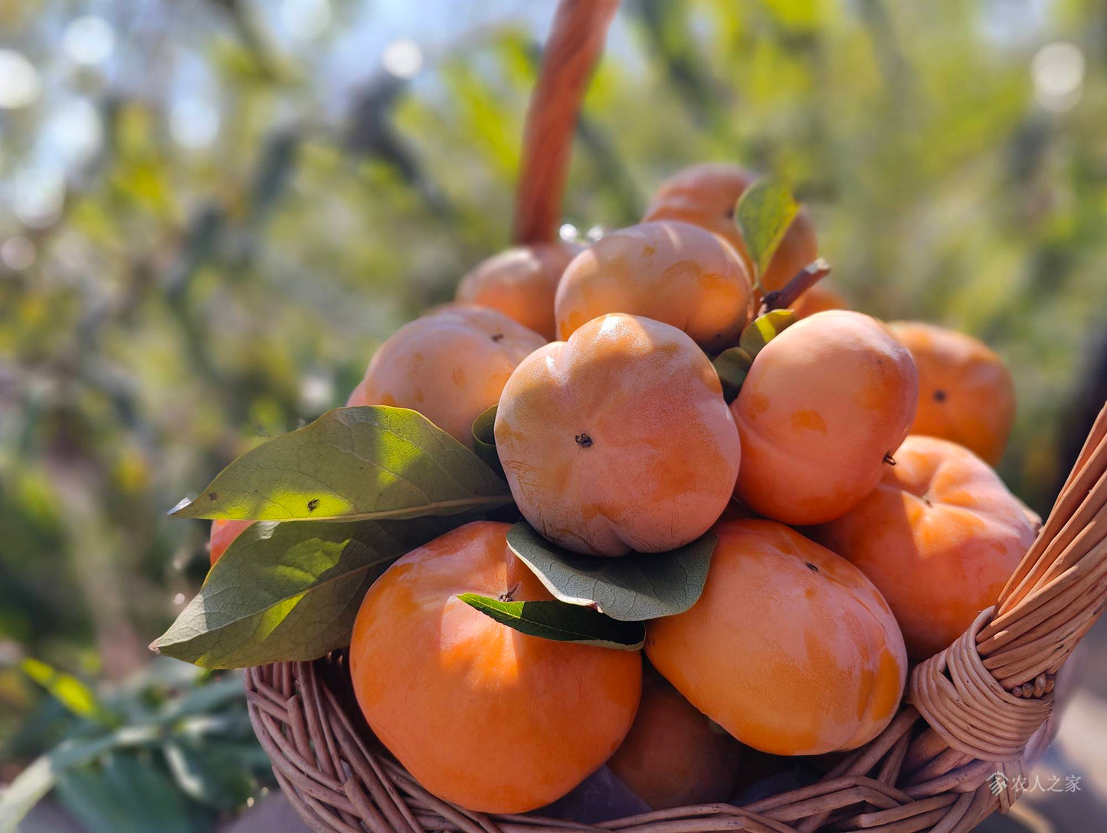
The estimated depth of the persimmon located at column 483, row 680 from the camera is 25.7 centimeters.
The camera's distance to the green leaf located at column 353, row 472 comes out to 29.0 centimeters.
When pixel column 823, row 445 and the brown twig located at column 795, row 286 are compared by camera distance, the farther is the brown twig located at column 795, row 286.
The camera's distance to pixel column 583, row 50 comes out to 43.8 centimeters.
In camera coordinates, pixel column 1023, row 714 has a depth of 25.5 centimeters.
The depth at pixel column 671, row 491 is 26.8 centimeters.
